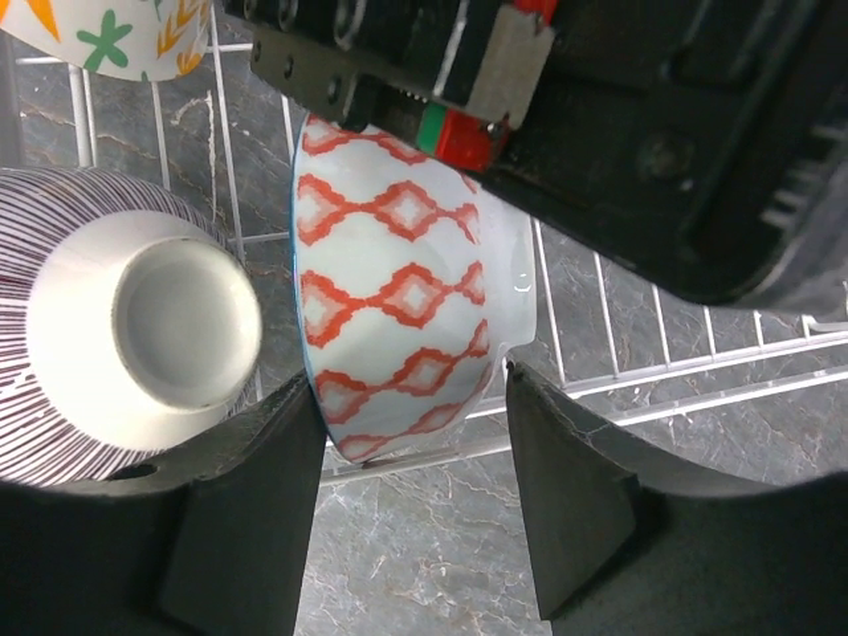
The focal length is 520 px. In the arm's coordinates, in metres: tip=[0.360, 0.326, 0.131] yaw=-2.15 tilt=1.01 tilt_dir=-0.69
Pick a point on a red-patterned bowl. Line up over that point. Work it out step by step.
Red-patterned bowl: pixel (416, 278)
Where the gripper would land: (417, 378)
Gap right in the image ≈ -0.006 m
Gap up in the image ≈ 0.024 m
Image right, in the arm's axes = (cos(yaw), sin(yaw)) = (cos(-2.15), sin(-2.15)) = (-0.547, -0.837)
Image up, in the arm's axes = (-sin(yaw), cos(yaw)) = (0.837, -0.547)
Move = gap right × image right + gap up × image up = -0.006 × (-0.547, -0.837) + 0.024 × (0.837, -0.547) = (0.023, -0.008) m
Target = tip + move = (0.360, 0.326) + (0.023, -0.008) = (0.383, 0.318) m
Distance to move = √(0.023² + (-0.008)²) = 0.024 m
Lined up before moving (within 0.02 m)? 0.024 ≥ 0.02, so no
